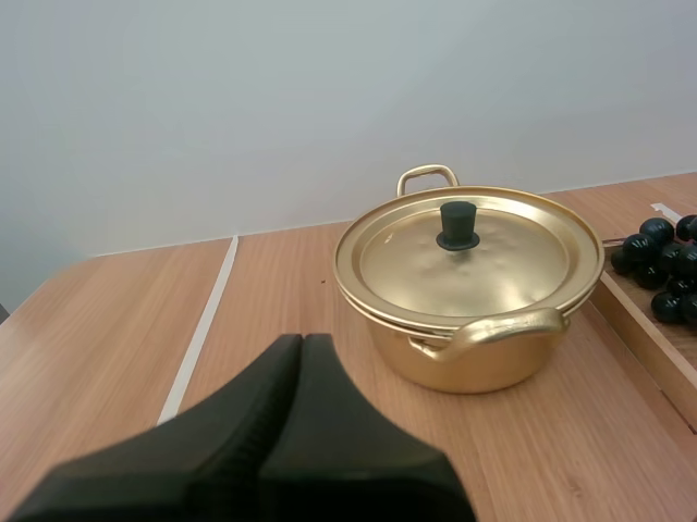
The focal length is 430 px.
How far off is the gold lid @ [511, 266] from whoever took this picture? about 254 mm
How far off is the pot @ [478, 367] from whoever took this picture? about 240 mm
How far off is point [358, 101] from whoever took this picture? about 427 mm
How far off is point [572, 187] from whoever took this picture? about 487 mm
How far off is point [16, 298] from whoever took this picture? about 552 mm
How far off is point [72, 318] from whoever took this picture? about 409 mm
